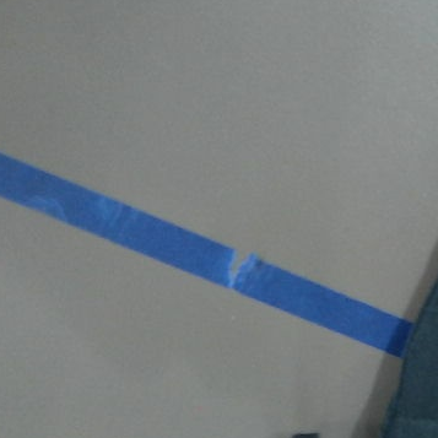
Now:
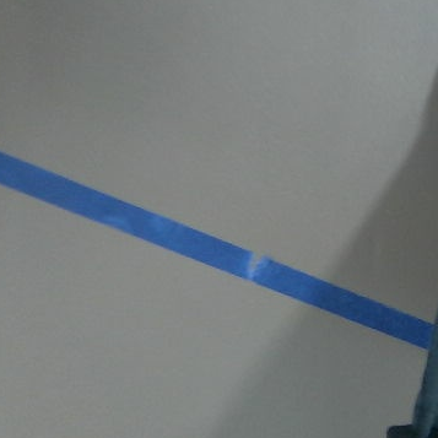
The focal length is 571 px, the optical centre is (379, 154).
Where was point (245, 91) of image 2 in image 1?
[225, 27]
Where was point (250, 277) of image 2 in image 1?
[231, 284]
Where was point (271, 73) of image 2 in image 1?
[260, 2]
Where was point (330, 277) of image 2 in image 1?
[344, 286]
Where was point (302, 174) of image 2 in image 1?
[303, 143]
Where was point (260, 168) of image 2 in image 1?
[245, 134]
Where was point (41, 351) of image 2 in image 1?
out of view
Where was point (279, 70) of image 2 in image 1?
out of view
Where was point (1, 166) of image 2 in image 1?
out of view
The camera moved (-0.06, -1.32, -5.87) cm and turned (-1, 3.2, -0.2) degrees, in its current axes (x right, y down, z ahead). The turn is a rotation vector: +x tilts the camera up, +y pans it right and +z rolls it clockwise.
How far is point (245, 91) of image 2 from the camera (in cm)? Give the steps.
Same point in image 1: (225, 27)
Lens distortion: small
Corrected for the turn = (225, 27) rotated by (1, -3.2, 0.2) degrees = (190, 14)
Parallax in y = 14 - 91 = -77 px
Pixels from centre = 14 - 154 = -140 px
Depth = (focal length * move down - pixels from centre * move ahead) / parallax = (571 * (-1.32) - (-140) * (-5.87)) / (-77) = (-753.72 - 821.8) / (-77) = -1575.52 / (-77) = 20.5 cm
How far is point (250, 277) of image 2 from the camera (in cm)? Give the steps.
Same point in image 1: (231, 284)
Lens distortion: small
Corrected for the turn = (231, 284) rotated by (1, -3.2, 0.2) degrees = (197, 275)
Parallax in x = 197 - 250 = -53 px
Pixels from centre = 197 - 379 = -182 px
Depth = (focal length * move right - pixels from centre * move ahead) / parallax = (571 * (-0.06) - (-182) * (-5.87)) / (-53) = (-34.26 - 1068.34) / (-53) = -1102.6 / (-53) = 20.8 cm
